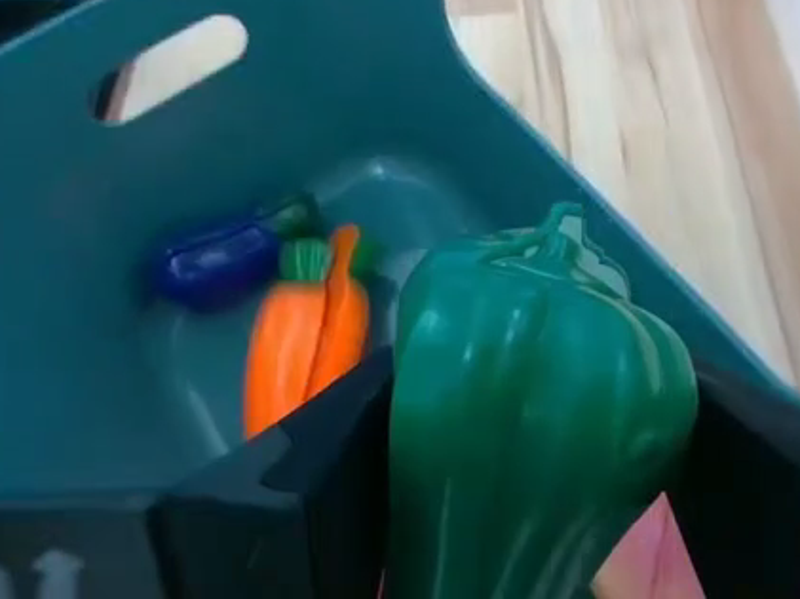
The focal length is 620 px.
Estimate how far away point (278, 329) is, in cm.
23.1
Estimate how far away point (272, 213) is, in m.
0.266
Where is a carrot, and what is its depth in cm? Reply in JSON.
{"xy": [304, 337], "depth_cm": 22.9}
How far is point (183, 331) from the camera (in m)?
0.266
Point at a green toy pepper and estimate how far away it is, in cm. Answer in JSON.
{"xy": [538, 411], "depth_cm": 7.1}
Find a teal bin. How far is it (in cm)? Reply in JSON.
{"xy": [23, 295], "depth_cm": 20.3}
